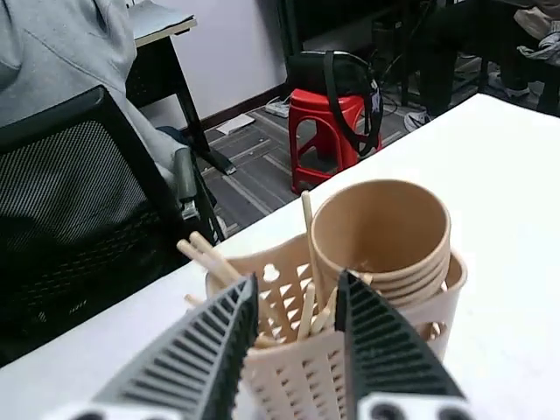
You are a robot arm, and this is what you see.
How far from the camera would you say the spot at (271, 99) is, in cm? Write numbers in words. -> two hundred thirty-four centimetres
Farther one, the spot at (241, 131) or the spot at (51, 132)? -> the spot at (241, 131)
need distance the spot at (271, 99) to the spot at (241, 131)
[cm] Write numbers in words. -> forty-three centimetres
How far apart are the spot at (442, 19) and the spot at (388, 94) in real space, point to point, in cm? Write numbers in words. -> sixty centimetres
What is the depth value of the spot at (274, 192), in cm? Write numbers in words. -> one hundred sixty-nine centimetres
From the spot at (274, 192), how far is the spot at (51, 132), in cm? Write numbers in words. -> one hundred twenty-one centimetres
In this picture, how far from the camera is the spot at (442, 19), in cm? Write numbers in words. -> one hundred fifty-five centimetres
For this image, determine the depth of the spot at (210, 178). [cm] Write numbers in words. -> one hundred eighty-one centimetres
